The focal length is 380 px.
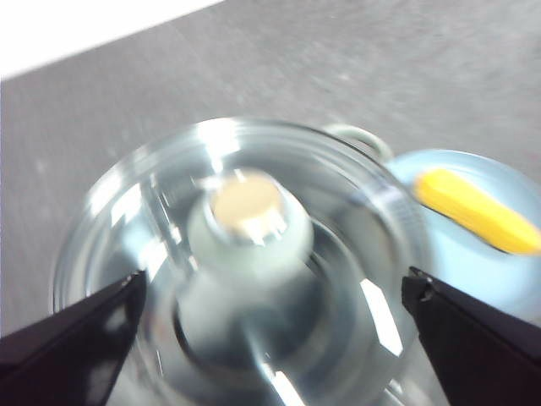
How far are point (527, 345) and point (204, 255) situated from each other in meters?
0.170

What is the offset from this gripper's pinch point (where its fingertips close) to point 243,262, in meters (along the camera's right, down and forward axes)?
(-0.019, 0.007, 0.086)

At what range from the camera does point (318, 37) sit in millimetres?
609

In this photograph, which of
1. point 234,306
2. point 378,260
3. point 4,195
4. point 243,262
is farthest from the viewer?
point 4,195

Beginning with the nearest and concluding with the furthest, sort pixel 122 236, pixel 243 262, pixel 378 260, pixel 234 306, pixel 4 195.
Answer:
pixel 243 262, pixel 122 236, pixel 378 260, pixel 234 306, pixel 4 195

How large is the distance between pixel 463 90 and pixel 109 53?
1.716ft

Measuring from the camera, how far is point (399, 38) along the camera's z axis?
607mm

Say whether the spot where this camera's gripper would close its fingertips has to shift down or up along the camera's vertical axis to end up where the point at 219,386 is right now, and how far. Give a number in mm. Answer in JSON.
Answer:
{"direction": "down", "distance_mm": 110}

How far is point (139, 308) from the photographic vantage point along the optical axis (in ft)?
0.404

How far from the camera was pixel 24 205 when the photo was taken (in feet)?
1.446

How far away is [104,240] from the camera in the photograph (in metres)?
0.268

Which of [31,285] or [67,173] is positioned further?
[67,173]

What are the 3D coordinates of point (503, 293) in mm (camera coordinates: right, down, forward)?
(221, 87, 376)

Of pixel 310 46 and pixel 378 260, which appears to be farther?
pixel 310 46

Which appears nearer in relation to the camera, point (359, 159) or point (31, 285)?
point (359, 159)

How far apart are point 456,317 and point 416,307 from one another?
2.2 centimetres

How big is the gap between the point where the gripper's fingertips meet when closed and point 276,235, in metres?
0.087

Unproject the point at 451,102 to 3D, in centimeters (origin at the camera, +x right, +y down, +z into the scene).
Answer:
(23.9, -13.8, 52.7)

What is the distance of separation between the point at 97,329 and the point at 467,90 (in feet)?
1.880

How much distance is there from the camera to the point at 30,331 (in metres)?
0.088

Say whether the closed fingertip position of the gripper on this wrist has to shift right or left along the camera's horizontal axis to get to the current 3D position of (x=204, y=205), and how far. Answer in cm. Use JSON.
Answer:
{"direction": "left", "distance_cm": 4.0}

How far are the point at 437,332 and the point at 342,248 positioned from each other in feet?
0.791

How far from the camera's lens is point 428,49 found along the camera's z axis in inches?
23.25

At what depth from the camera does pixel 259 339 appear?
0.321 m

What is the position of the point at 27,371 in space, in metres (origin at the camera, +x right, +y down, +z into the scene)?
(-0.050, 0.033, 0.076)

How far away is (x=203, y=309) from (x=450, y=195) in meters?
0.272

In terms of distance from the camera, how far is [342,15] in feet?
2.108
